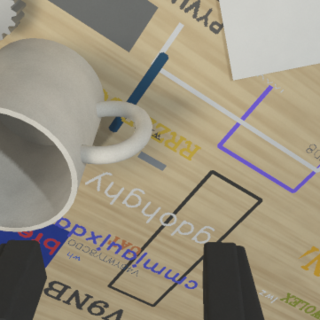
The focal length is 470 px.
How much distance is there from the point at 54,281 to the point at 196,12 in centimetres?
27.6

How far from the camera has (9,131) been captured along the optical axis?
0.336 meters

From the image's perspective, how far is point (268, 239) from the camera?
38.9 cm

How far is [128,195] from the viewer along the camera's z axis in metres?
0.371

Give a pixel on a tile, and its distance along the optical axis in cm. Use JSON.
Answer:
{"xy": [301, 10], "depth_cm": 28.0}

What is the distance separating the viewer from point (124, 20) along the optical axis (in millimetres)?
293

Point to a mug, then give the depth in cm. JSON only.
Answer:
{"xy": [12, 154], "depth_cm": 32.4}

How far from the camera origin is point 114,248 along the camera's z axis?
40.4cm

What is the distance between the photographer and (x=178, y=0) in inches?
11.17

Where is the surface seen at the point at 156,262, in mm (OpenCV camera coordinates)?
(-3, 90, 411)

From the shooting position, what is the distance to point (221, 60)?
303mm

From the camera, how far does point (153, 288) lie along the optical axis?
431 mm

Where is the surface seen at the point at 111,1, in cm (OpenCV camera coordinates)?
(-2.9, -9.6, 28.7)
